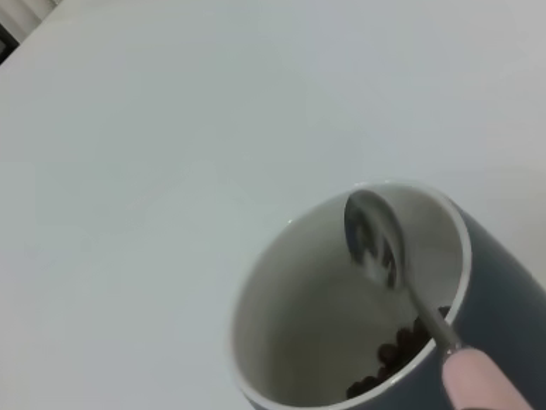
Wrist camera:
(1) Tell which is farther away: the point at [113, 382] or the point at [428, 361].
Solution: point at [113, 382]
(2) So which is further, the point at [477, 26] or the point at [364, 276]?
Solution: point at [477, 26]
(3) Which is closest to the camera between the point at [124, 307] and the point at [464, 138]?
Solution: point at [464, 138]
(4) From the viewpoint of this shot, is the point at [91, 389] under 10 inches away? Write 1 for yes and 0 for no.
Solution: 0
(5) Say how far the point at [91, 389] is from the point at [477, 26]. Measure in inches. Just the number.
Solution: 10
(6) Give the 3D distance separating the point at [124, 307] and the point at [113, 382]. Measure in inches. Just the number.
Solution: 2
